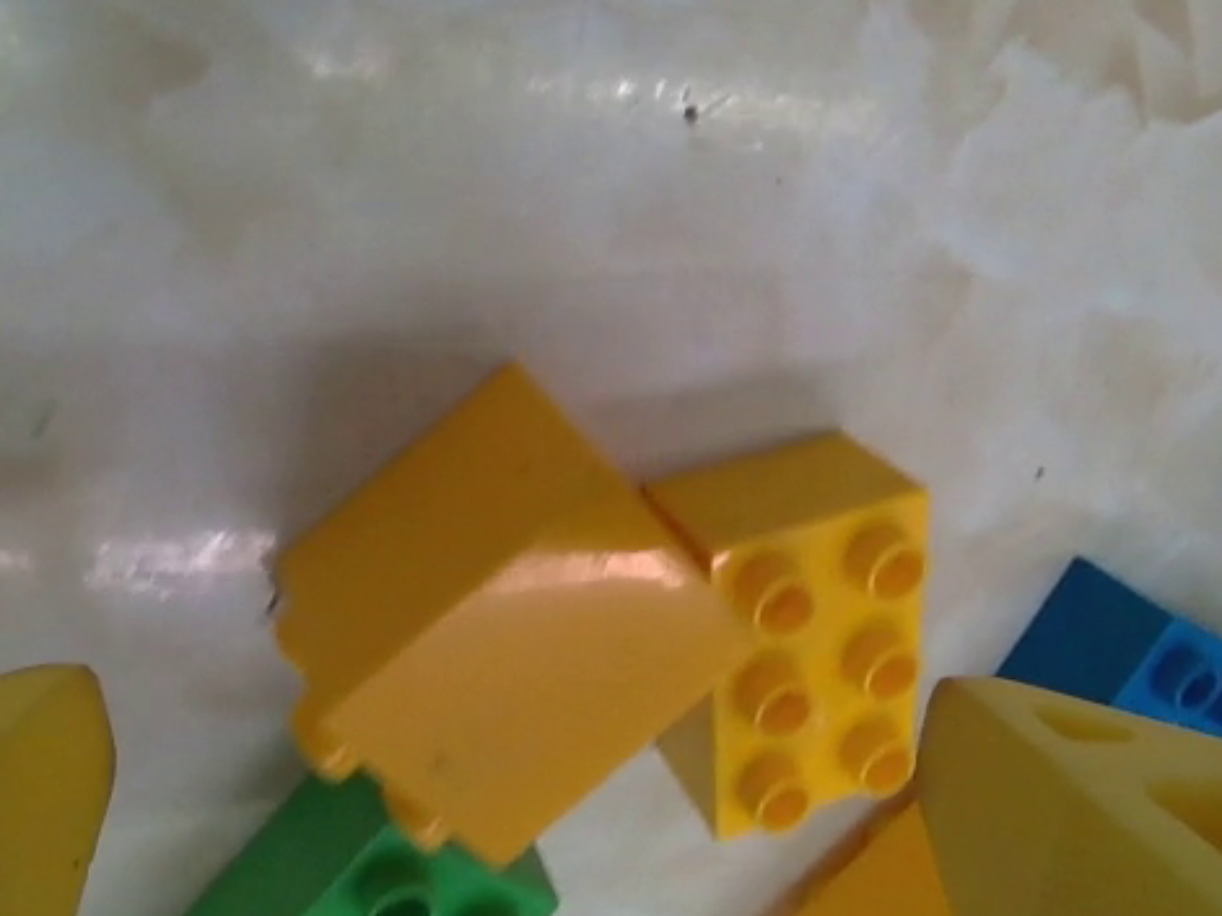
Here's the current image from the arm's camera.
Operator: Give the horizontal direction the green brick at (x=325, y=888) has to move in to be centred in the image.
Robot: Right.
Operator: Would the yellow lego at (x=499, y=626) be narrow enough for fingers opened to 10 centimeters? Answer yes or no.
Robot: Yes.
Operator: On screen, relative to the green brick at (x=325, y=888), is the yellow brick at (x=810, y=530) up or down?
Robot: Up.
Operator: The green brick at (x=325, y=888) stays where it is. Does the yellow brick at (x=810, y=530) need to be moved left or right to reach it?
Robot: Left.
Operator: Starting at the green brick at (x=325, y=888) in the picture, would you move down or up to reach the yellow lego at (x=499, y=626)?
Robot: Up.
